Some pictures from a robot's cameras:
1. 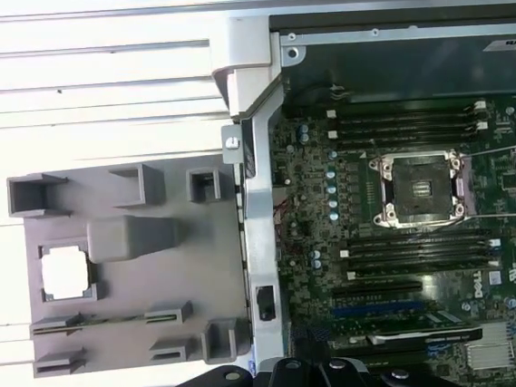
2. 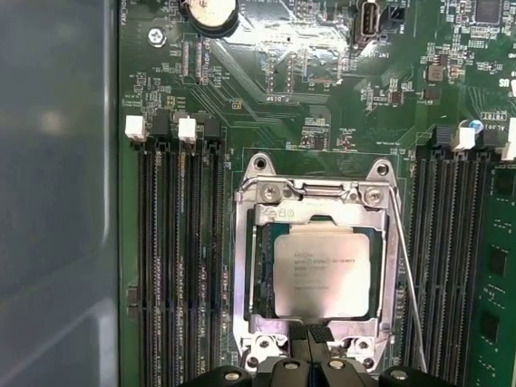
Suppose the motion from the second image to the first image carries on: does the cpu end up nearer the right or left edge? left
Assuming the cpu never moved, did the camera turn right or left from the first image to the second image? left
